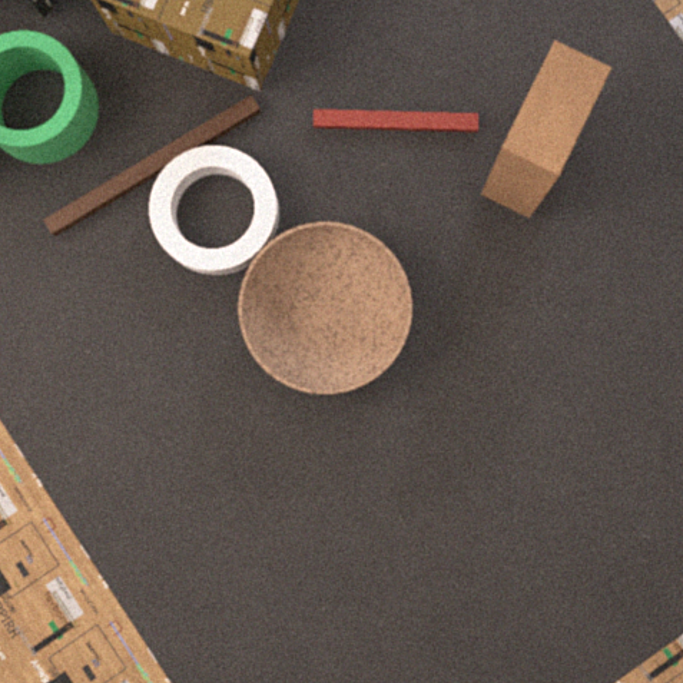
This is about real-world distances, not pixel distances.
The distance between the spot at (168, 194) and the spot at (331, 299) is 17.3cm.
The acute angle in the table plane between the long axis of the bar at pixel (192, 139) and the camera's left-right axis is 32°.
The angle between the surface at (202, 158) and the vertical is 89°.
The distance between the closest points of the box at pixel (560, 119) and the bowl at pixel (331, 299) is 10.5cm.
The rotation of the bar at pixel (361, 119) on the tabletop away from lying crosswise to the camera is 2°.
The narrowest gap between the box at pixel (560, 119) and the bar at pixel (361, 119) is 2.9cm.
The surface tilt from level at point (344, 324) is 0°.
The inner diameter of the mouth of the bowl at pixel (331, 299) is 14.4cm.
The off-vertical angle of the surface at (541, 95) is 90°.
